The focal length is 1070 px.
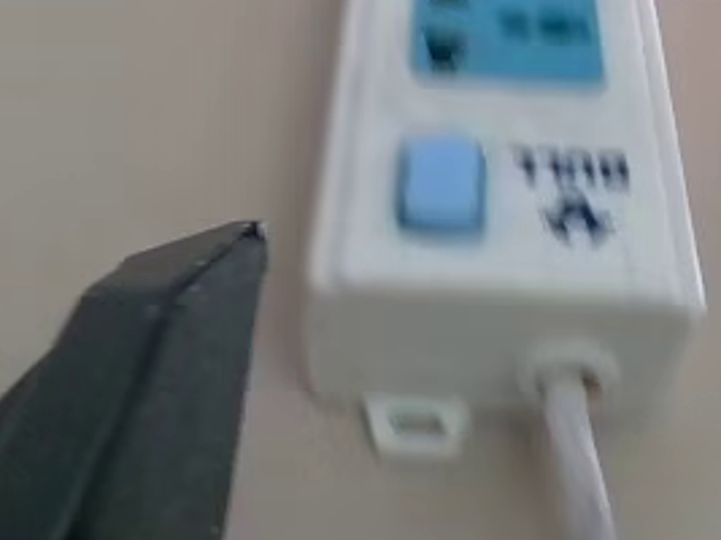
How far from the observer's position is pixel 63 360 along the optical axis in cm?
7.4

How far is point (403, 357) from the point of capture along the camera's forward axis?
16.4 cm

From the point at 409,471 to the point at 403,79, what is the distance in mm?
63

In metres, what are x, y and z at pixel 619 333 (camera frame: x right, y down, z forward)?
(0.038, 0.009, 0.155)

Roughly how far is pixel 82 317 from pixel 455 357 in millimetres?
92

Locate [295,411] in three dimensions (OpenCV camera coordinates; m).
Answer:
(-0.010, 0.023, 0.179)

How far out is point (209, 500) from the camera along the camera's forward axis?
85 millimetres

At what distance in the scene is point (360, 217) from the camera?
0.158 meters

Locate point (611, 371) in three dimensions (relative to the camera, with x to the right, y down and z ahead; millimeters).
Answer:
(38, 16, 162)

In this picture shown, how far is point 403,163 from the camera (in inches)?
6.42

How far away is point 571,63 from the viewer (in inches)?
6.96

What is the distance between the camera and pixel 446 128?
0.549ft

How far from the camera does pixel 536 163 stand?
16.4 centimetres

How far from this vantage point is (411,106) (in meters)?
0.170
